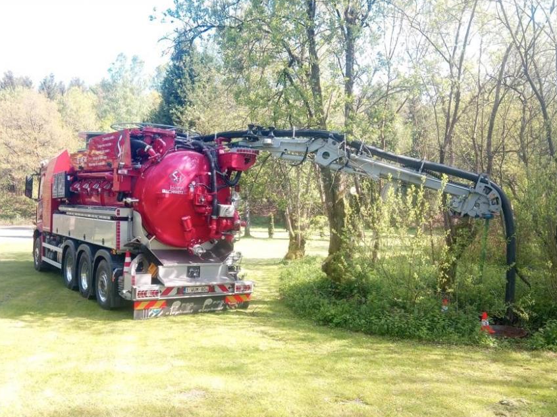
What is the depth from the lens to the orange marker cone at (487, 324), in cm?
728.1
